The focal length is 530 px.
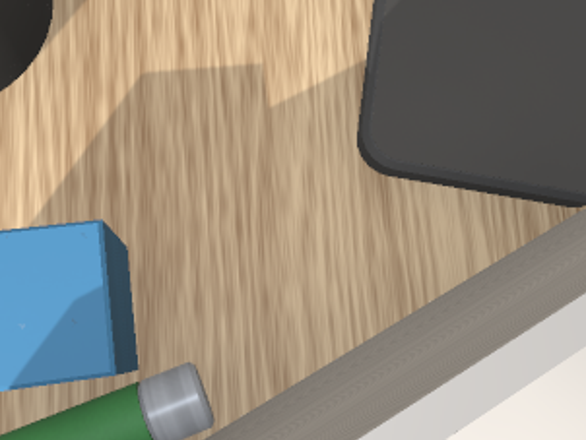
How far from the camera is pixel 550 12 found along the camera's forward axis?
150 millimetres

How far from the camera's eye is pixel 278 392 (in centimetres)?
12.4

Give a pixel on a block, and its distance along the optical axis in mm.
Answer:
[35,307], 93 mm

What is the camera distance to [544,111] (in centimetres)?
14.2

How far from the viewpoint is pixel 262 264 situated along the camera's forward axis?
5.14 inches

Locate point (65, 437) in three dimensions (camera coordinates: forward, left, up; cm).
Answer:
(10.2, 4.6, -4.4)

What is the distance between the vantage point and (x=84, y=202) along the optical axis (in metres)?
0.128

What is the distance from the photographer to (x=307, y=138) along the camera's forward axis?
0.140 meters

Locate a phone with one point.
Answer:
[497,39]

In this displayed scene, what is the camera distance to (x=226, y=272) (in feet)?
0.423

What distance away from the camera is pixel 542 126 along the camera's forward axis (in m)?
0.141

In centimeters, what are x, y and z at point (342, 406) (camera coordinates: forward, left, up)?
(7.6, -0.7, -2.7)
